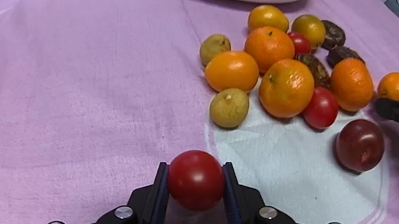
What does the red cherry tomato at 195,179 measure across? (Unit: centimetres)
Best guess: 2.6 cm.
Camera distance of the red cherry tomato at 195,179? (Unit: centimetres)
Somewhere near 9.8 cm.
